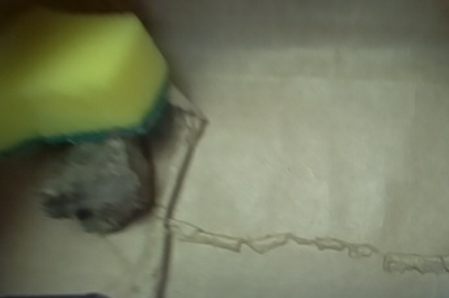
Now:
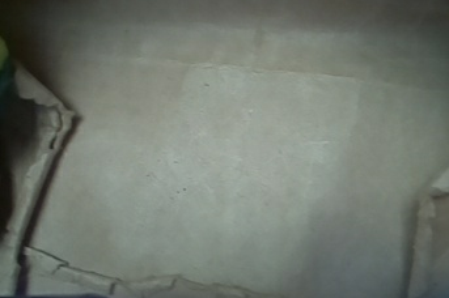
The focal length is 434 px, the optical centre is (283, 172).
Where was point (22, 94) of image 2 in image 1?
[172, 102]
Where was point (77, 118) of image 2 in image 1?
[205, 121]
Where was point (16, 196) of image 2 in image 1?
[160, 180]
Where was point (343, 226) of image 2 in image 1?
[411, 191]
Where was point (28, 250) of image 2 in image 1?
[170, 221]
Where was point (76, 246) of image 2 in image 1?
[209, 216]
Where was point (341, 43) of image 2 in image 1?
[398, 58]
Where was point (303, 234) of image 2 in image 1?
[381, 198]
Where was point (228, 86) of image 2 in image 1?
[317, 93]
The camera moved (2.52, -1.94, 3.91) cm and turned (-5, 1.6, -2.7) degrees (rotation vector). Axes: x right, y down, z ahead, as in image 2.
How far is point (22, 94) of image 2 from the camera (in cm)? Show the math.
Same point in image 1: (172, 102)
Lens distortion: too large to triangulate
Depth by eye ≈ 10.8 cm
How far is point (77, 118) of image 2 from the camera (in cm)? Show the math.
Same point in image 1: (205, 121)
Lens distortion: small
With the camera's turn undone = (205, 121) rotated by (5, -1.6, 2.7) degrees = (195, 78)
Parallax in x = 195 − 77 = 118 px
Pixels from centre = 195 − 283 = -88 px
Depth = (focal length × move right − pixels from centre × move ahead) ÷ parallax = (434 × 2.52 − (-88) × 3.91) ÷ 118 = (1093.68 − (-344.08)) ÷ 118 = 1437.76 ÷ 118 = 12.2 cm
